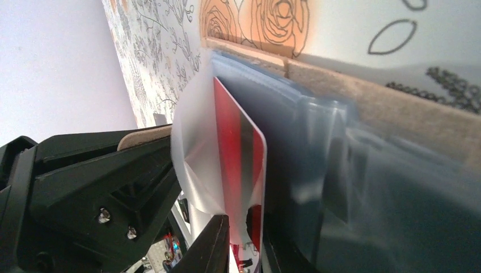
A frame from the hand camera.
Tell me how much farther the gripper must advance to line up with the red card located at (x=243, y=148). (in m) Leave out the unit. 0.006
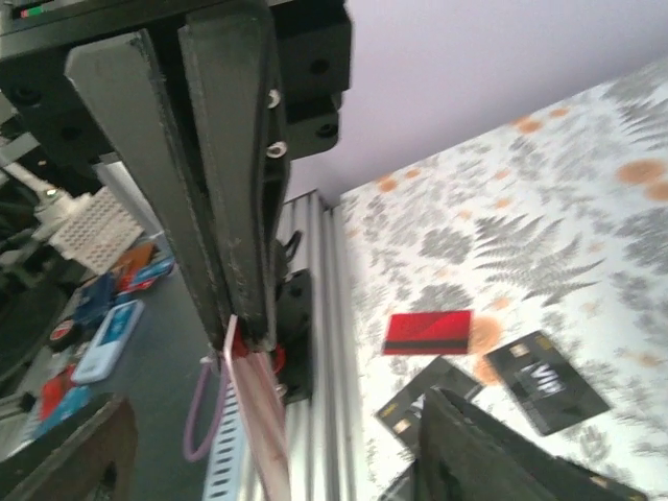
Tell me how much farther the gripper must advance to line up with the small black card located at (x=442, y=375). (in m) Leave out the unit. 0.254
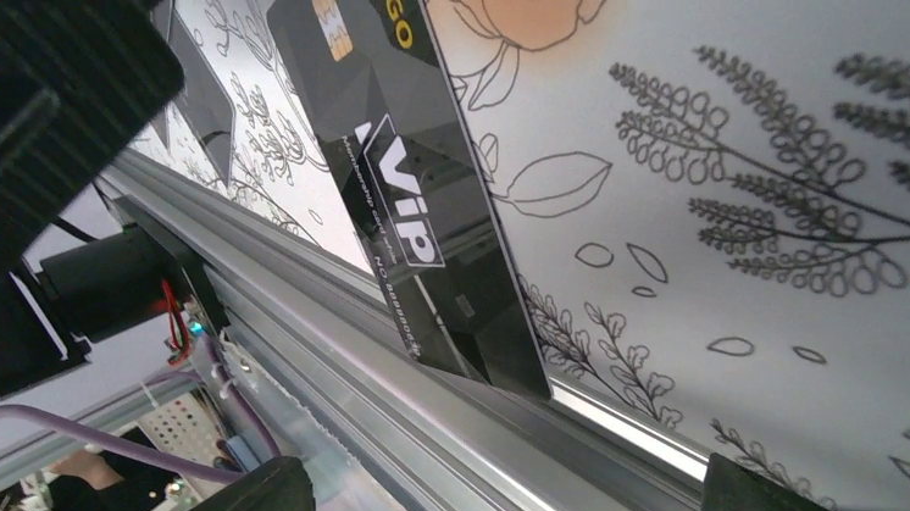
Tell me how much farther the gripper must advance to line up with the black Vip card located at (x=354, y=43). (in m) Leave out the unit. 0.029
